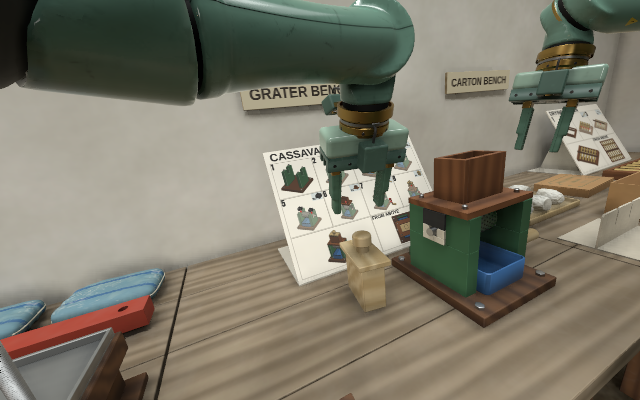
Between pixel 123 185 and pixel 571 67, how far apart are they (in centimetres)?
87.9

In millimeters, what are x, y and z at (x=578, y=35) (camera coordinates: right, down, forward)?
(401, -255, 369)

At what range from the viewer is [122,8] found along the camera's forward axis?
97 mm

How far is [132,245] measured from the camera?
0.574m

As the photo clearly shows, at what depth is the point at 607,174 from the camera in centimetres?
88.4

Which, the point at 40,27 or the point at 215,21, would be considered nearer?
the point at 40,27

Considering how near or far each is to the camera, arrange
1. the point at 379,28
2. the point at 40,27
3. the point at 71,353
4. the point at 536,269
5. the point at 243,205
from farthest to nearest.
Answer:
the point at 243,205
the point at 536,269
the point at 71,353
the point at 379,28
the point at 40,27

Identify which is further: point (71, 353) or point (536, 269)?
point (536, 269)

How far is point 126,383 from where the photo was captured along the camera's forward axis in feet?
1.023

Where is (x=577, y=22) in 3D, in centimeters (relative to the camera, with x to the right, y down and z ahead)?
(39.7, -27.4, 36.8)

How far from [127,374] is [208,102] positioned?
1.761 feet

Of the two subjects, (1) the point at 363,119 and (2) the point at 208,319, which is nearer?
(1) the point at 363,119

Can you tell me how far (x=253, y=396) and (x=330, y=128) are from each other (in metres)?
0.346

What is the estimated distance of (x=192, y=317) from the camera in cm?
43.6

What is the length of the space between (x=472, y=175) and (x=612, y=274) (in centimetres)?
32.1

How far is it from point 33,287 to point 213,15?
74.5 cm

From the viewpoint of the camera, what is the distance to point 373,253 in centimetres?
39.5

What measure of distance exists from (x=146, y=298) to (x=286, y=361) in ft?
0.962

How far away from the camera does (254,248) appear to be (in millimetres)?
681

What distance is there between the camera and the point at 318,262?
1.661 feet

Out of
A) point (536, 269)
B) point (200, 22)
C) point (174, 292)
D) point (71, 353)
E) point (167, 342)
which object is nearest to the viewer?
point (200, 22)

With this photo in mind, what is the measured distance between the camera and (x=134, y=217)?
563mm

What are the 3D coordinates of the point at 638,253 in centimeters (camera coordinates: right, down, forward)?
(60.5, 10.2, 45.3)
